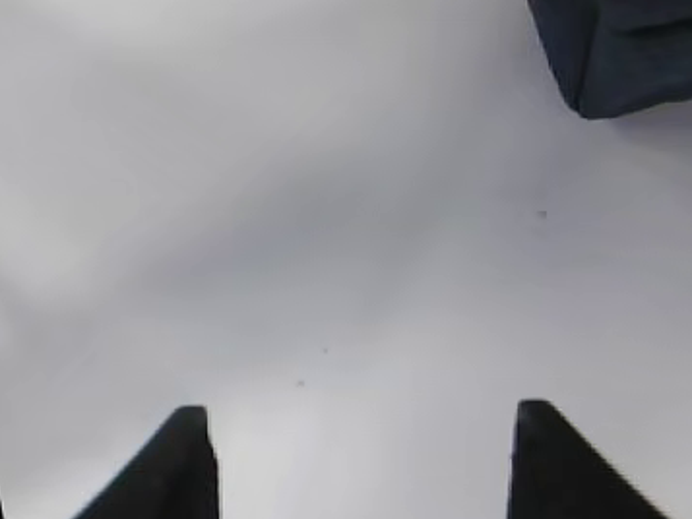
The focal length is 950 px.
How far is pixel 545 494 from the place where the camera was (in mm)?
95

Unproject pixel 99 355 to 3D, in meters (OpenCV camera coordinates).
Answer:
(-0.078, 0.031, 0.304)

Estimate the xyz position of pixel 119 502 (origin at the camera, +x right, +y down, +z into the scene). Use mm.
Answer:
(-22, 23, 92)

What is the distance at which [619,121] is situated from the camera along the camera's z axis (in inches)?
9.74

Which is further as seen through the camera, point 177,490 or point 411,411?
point 411,411

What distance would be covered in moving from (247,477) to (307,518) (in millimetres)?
22

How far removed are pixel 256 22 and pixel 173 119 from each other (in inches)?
1.57

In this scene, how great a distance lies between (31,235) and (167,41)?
0.08 meters

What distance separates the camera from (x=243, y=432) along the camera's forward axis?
284mm

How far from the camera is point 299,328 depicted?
280 millimetres

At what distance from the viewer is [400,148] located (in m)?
0.27

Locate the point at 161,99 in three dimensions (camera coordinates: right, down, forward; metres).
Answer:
(-0.058, -0.050, 0.301)

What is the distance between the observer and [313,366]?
10.95 inches

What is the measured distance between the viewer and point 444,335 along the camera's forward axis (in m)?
0.26

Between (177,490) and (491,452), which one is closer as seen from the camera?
(177,490)

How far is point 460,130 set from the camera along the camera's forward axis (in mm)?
263

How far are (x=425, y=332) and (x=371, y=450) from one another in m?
0.04

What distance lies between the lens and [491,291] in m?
0.26

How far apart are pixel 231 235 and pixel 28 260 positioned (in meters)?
0.08

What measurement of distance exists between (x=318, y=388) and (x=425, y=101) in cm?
8.8
